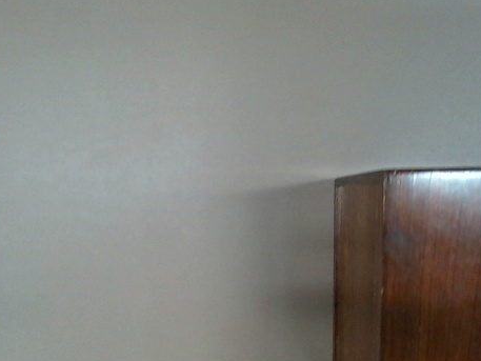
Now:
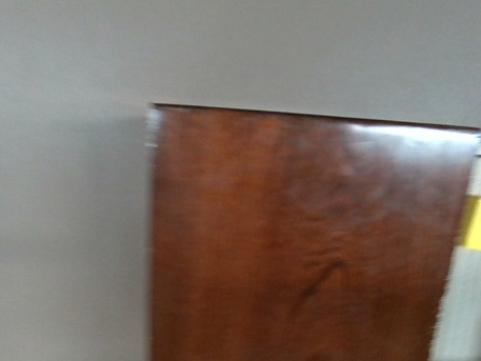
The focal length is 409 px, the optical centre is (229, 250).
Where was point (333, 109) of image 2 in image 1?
[473, 161]
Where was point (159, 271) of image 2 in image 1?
[390, 308]
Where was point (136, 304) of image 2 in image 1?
[299, 351]
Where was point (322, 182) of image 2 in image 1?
out of view
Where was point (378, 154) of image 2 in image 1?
out of view
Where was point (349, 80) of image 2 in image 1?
out of view
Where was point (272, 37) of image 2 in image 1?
[414, 105]
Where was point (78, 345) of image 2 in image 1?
out of view
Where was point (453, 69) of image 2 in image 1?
out of view
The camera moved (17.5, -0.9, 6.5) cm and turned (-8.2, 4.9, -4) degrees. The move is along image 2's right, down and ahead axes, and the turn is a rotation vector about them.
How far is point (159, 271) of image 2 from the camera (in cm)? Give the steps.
Match in image 1: (390, 308)
Lens distortion: small
With the camera's turn undone = (390, 308) rotated by (8.2, -4.9, 4) degrees = (347, 258)
Parallax in x = 347 - 159 = 188 px
Pixels from centre = 347 - 229 = 118 px
Depth = (focal length * move right - pixels from centre * move ahead) / parallax = (409 * 17.5 - 118 * 6.5) / 188 = (7157.5 - 767) / 188 = 6390.5 / 188 = 34.0 cm
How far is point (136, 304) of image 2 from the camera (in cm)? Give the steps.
Match in image 1: (299, 351)
Lens distortion: small
With the camera's turn undone = (299, 351) rotated by (8.2, -4.9, 4) degrees = (257, 293)
Parallax in x = 257 - 136 = 121 px
Pixels from centre = 257 - 229 = 28 px
Depth = (focal length * move right - pixels from centre * move ahead) / parallax = (409 * 17.5 - 28 * 6.5) / 121 = (7157.5 - 182) / 121 = 6975.5 / 121 = 57.6 cm
